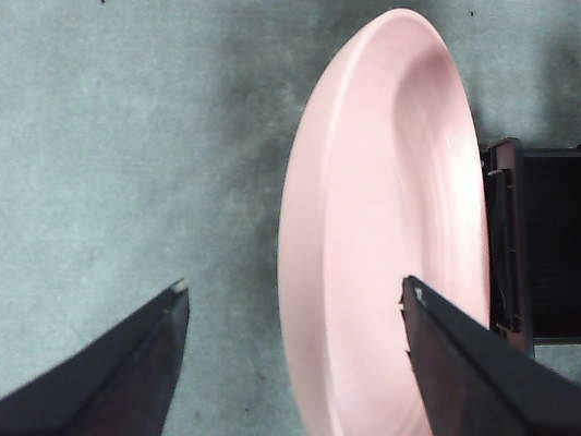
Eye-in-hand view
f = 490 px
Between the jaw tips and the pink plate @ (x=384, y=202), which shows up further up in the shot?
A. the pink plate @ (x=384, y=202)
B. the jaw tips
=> A.
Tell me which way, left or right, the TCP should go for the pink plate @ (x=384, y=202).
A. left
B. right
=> B.
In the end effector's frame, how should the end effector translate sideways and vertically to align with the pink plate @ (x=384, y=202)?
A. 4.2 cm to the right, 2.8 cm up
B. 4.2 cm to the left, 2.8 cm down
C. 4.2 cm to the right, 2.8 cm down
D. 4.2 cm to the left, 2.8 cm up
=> C.
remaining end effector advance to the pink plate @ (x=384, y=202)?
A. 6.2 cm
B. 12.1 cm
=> B.
